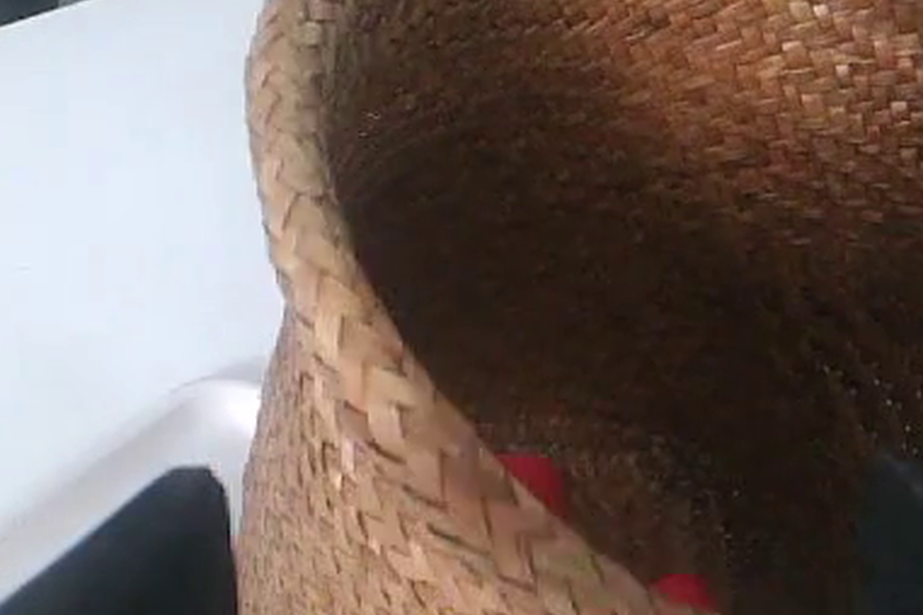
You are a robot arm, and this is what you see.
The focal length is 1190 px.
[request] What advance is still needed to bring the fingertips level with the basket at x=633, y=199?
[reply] ~10.7in
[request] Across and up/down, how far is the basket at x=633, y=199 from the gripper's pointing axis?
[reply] right by 1.3in, down by 2.2in
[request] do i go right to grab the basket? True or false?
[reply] true
